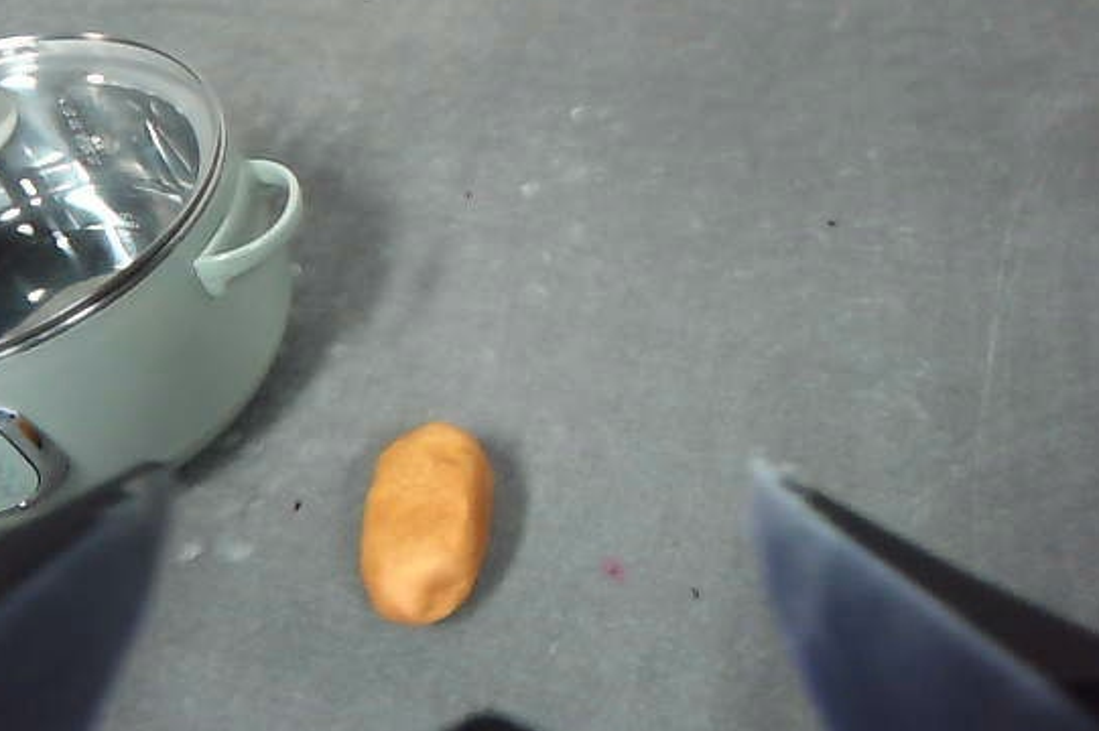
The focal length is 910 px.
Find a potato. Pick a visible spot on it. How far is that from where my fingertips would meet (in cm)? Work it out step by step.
Where the fingertips would meet: at (476, 482), depth ~ 13.4 cm
Potato: at (427, 512), depth ~ 38.6 cm
Ahead = object depth - fingertip depth = 38.6 - 13.4 = 25.2 cm
Right of the fingertips ~ -2.1 cm
Down from the fingertips ~ 6.2 cm
Straight-line distance = sqrt(ahead**2 + right**2 + down**2) = sqrt(25.2**2 + (-2.1)**2 + 6.2**2) = 26.0 cm
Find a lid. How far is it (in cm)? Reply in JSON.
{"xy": [3, 181], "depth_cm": 50.8}
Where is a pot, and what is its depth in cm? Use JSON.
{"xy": [51, 262], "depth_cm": 53.7}
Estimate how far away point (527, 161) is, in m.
0.612
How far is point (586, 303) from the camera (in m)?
0.524
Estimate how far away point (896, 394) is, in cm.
46.4
